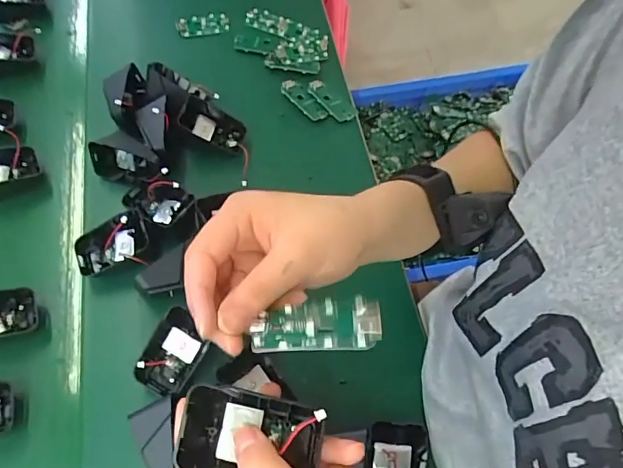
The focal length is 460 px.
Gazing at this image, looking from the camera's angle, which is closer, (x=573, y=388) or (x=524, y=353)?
(x=573, y=388)

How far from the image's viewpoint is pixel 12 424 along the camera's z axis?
0.33 metres

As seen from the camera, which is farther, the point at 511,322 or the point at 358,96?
the point at 358,96

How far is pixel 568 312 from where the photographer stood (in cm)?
22.6

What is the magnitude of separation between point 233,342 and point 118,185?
0.29 meters

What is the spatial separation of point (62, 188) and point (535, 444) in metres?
0.46

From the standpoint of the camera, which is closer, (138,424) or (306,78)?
(138,424)

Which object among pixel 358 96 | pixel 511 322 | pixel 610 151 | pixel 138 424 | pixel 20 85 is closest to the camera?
pixel 610 151

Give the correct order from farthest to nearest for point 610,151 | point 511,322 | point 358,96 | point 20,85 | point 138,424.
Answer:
point 358,96, point 20,85, point 138,424, point 511,322, point 610,151

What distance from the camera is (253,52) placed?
0.58 metres

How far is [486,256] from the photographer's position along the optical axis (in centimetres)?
28.5

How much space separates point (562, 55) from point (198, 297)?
278mm

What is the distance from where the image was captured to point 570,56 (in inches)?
12.46

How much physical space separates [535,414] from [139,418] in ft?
0.84

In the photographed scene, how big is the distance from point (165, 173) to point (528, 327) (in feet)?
1.05

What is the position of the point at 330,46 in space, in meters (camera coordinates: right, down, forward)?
(0.021, -0.234, 0.611)

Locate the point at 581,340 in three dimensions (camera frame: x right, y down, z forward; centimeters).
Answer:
(12.2, 5.0, 22.3)

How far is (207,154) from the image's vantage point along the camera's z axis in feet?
1.56

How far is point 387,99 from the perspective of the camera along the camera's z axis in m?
0.93

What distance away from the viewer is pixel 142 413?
0.32 meters

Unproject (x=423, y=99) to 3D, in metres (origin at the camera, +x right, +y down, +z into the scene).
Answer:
(0.211, -0.258, 0.952)

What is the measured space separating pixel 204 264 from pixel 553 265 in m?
0.17

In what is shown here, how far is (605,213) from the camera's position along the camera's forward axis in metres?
0.22
